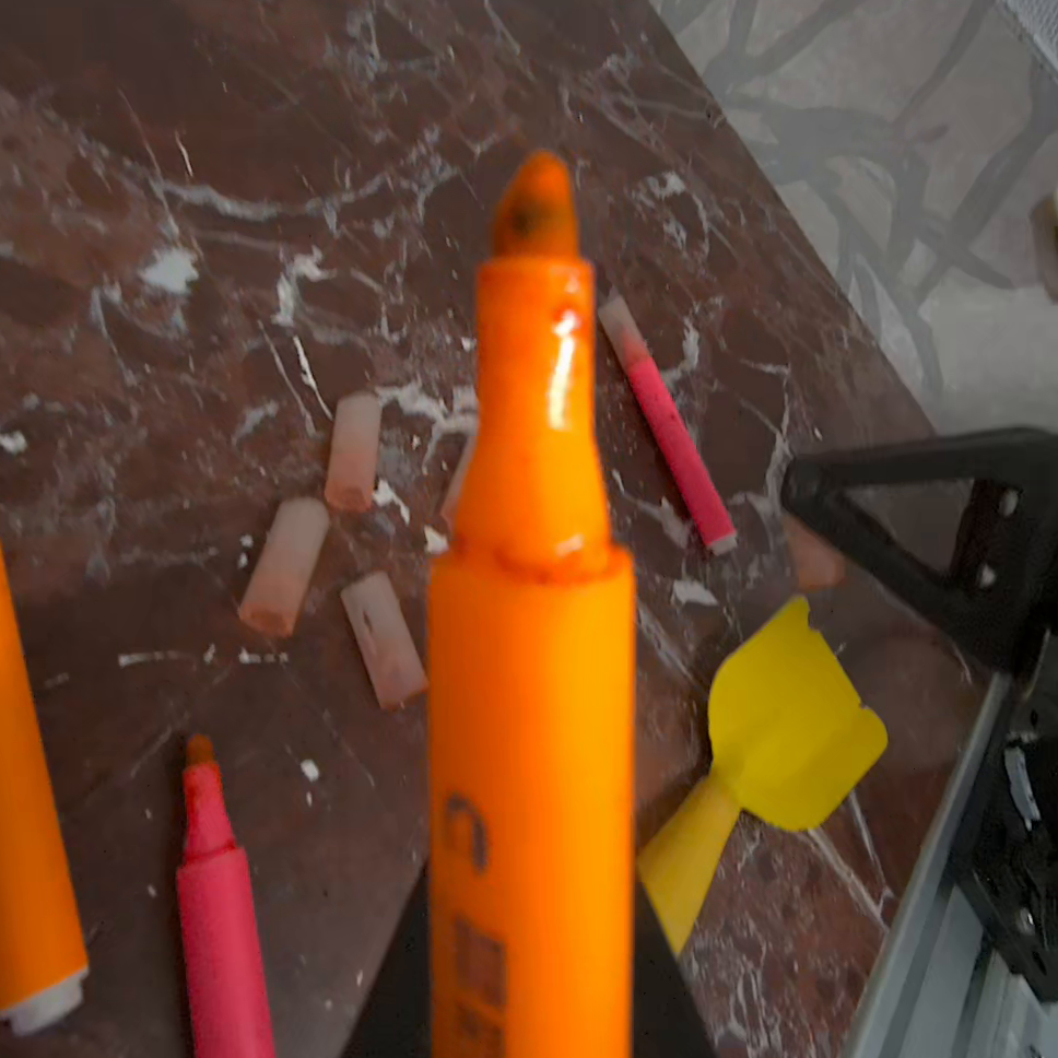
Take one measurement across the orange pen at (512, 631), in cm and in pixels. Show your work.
True size ≈ 1.4 cm
Edge pixels: (428, 631), (635, 631)
Size in pixels = 635 − 428 = 207 px
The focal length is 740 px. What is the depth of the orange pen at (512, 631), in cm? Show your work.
Depth = focal length × true size ÷ size in pixels = 740 × 1.4 ÷ 207 = 5.0 cm
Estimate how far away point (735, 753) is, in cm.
29.3
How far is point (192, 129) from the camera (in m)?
0.283
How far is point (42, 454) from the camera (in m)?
0.198
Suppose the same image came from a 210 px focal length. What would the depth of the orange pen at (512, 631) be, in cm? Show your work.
Depth = focal length × true size ÷ size in pixels = 210 × 1.4 ÷ 207 = 1.4 cm
